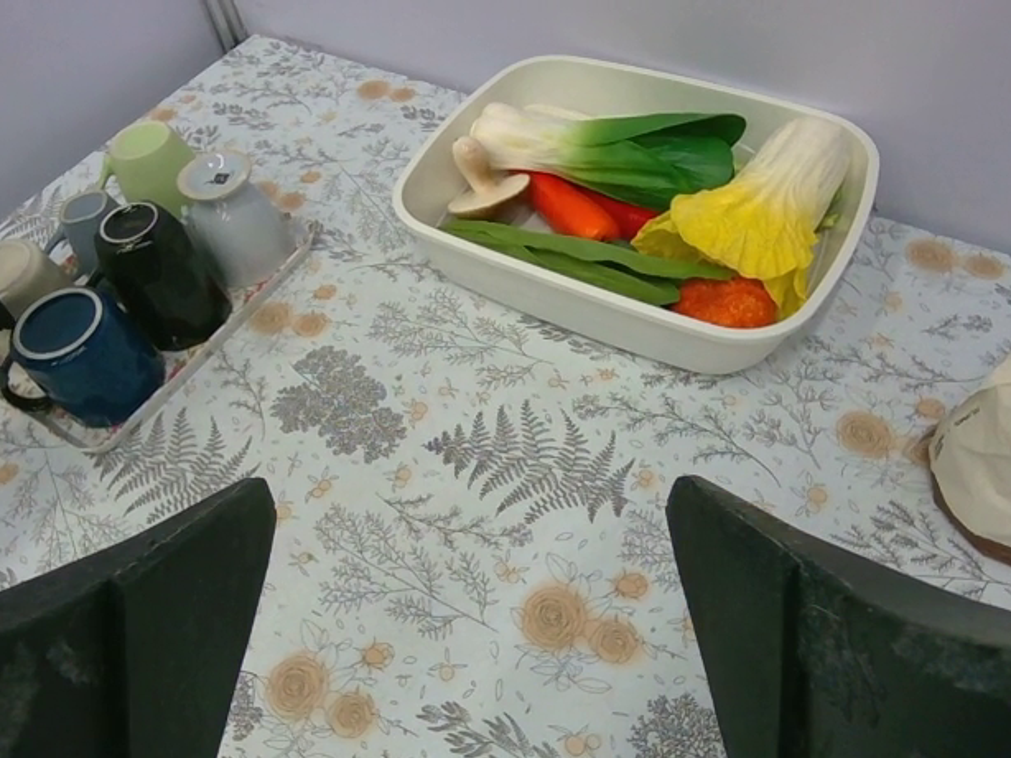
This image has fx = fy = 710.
Input: Is the pixel column number of the blue mug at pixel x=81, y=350 lower than that of the image's centre column? Format: JSON
Output: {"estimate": "yes"}
Input: Sorting detections by x ascending, would the green cup come before or after an object sitting exactly at the image centre? Format: JSON
Output: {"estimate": "before"}
